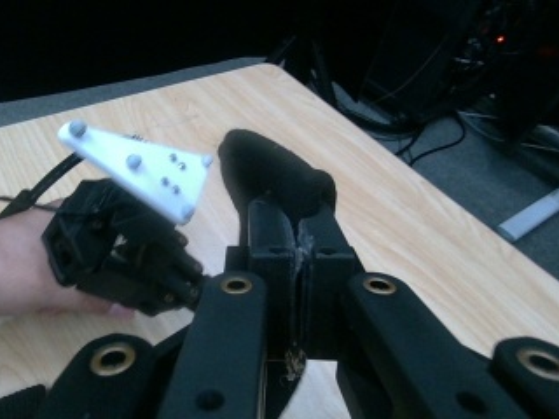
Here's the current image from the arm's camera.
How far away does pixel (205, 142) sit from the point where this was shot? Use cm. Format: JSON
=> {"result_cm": 46.4}
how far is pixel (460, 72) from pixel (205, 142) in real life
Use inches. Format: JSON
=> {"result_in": 60.8}
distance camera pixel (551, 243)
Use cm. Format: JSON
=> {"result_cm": 136.7}
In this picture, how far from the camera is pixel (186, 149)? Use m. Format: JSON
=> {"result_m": 0.448}
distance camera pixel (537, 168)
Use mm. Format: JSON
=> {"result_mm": 1659}
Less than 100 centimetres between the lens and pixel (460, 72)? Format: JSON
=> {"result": false}
